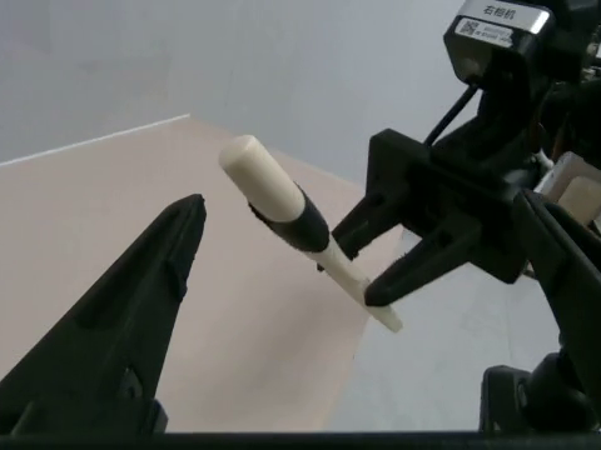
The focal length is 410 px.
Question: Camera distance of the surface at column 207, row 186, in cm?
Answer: Around 78.8 cm.

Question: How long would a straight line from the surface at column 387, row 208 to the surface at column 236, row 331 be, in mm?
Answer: Roughly 305 mm in a straight line.

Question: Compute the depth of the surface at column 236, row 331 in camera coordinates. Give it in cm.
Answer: Depth: 50.0 cm.

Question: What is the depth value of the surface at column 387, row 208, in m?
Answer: Depth: 0.265 m.

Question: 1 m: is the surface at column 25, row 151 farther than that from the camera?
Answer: no

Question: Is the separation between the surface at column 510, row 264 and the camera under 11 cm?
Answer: no

